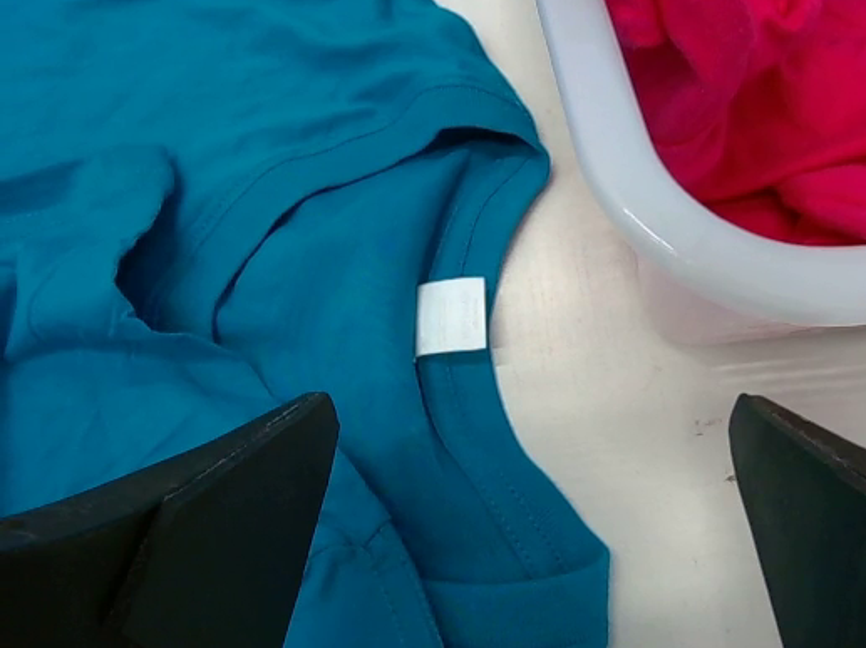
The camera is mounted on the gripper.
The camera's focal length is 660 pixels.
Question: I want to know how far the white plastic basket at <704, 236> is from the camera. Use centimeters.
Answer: The depth is 10.4 cm.

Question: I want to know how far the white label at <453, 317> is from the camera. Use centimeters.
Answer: The depth is 19.9 cm.

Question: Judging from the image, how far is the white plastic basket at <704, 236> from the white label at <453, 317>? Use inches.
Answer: roughly 4.3 in

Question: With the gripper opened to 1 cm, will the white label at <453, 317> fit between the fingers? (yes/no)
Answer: no

